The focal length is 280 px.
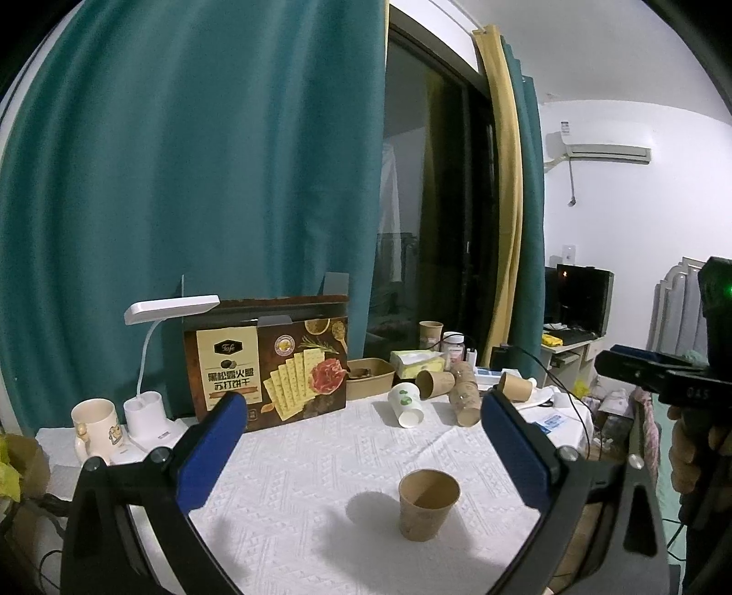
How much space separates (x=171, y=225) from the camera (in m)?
0.427

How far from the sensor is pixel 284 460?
420 millimetres

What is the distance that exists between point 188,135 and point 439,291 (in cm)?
124.0

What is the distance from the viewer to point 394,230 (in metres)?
1.120

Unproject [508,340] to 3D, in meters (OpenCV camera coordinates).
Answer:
(0.686, 0.139, 1.198)

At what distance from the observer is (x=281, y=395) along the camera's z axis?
516 millimetres

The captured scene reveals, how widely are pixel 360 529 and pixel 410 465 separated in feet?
0.544

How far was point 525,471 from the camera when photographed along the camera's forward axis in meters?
0.066

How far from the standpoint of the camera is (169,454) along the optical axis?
2.38 inches

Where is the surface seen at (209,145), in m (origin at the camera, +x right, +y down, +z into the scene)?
(-0.294, -0.318, 0.409)

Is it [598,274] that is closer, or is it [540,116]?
[598,274]

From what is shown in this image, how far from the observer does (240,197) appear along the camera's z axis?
0.501 meters

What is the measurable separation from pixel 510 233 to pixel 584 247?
124.8 centimetres

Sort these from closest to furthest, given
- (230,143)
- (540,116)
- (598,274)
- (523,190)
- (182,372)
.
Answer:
(230,143), (182,372), (523,190), (598,274), (540,116)

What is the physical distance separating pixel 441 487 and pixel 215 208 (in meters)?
0.603

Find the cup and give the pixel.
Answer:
(428, 504)

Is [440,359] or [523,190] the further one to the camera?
[523,190]

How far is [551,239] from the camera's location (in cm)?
185.1
